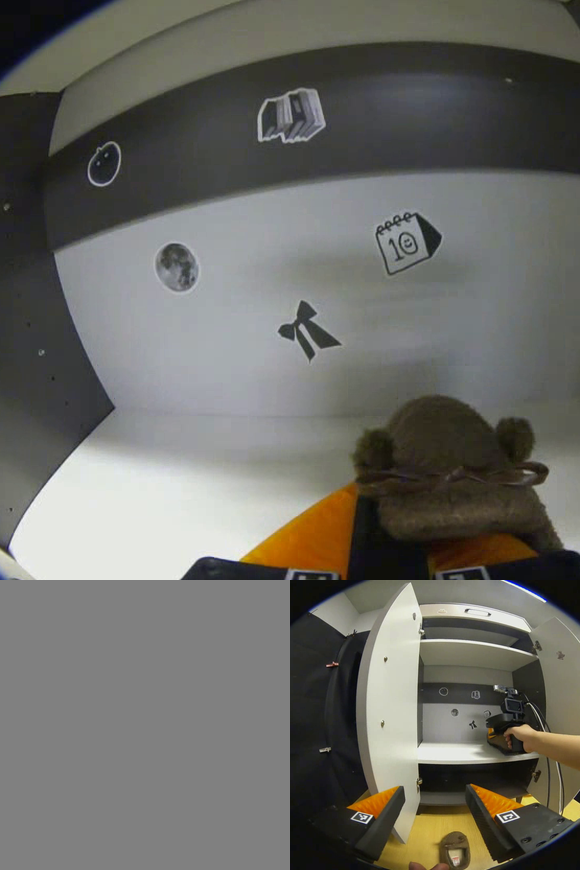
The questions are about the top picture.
- how far away is the back panel at column 507, row 303 from the brown fuzzy shoe at column 449, row 476
Reply in plain English.
- Straight line: 15.8 cm.
- Could you estimate how far the spot at column 490, row 137 is from the camera? Reply in plain English.
- The depth is 16.8 cm.
- How far does the spot at column 121, row 369 sit from the spot at column 577, row 140? Reply in plain English.
- Best guess: 45.2 cm.
- Range to the back panel at column 507, row 303? Reply in plain English.
- The depth is 19.6 cm.
- What distance is there between the spot at column 164, row 184 and the spot at column 134, row 448? Reply in plain English.
- Straight line: 25.4 cm.
